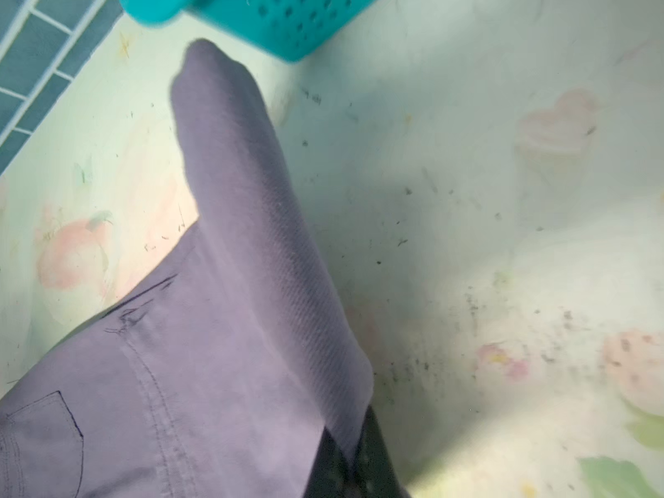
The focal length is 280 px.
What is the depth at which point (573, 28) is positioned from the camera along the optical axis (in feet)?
0.51

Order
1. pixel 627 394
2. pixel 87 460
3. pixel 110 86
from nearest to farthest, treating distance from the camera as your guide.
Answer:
pixel 627 394, pixel 87 460, pixel 110 86

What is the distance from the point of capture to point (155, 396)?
0.23 m

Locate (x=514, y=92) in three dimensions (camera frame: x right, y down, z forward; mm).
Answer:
(111, -88, 166)

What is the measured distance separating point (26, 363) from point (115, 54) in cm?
41.1

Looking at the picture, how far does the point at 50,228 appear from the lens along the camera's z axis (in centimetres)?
39.3

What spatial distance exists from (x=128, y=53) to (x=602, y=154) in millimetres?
447

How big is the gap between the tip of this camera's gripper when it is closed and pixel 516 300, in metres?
0.13

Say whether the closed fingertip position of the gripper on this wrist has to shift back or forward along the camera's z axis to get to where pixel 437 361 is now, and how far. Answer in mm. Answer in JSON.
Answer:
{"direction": "forward", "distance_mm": 85}

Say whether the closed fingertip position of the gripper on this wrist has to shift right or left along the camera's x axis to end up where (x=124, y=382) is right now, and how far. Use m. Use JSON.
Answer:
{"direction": "left", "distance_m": 0.191}

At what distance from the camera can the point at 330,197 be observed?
216mm

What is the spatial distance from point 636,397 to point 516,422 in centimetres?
5.9

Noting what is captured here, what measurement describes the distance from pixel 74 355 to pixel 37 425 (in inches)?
3.83

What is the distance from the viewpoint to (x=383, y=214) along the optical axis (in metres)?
0.20

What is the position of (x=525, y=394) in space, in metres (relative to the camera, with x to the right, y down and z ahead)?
(0.115, 0.080, 0.158)

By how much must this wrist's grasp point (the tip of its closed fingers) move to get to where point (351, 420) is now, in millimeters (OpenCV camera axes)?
(1, -7, -14)

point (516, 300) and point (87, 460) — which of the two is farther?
point (87, 460)

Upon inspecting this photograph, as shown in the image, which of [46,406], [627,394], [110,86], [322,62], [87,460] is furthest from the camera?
[110,86]

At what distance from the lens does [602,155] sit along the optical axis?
14.8 cm

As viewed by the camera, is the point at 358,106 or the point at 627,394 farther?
the point at 358,106

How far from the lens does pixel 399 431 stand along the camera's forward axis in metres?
0.19

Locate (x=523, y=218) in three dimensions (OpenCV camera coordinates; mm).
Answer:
(114, -17, 162)

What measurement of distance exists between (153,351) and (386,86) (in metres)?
0.27

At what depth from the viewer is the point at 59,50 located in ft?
1.23

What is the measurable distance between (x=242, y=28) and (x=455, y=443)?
0.27 meters

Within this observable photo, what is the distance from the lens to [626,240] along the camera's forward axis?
0.14 meters
